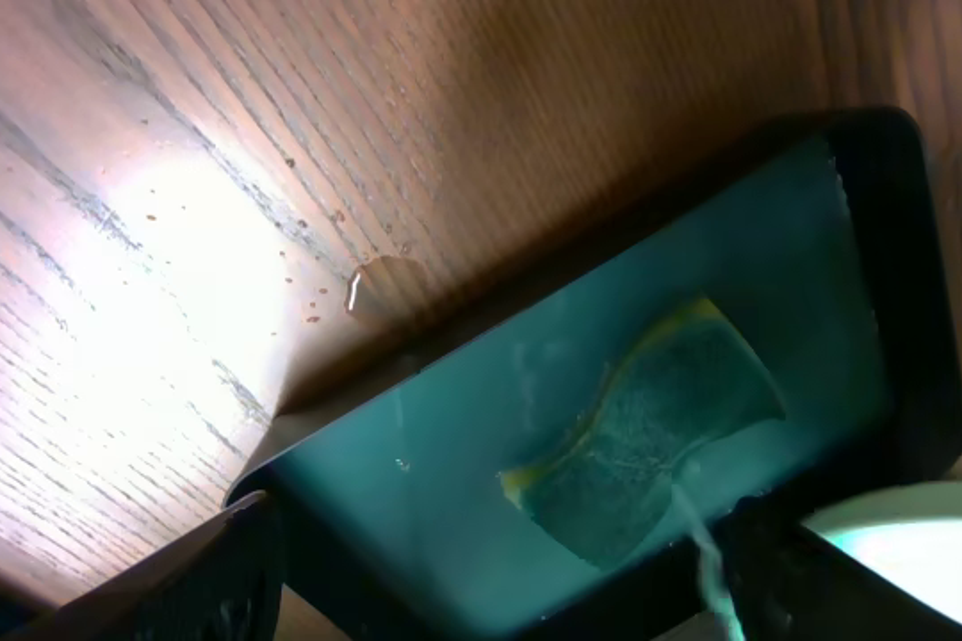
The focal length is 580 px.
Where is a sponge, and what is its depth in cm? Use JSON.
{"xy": [654, 437], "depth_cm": 23.3}
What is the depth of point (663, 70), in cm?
20.3
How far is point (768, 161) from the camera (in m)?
0.214
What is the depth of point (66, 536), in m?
0.236
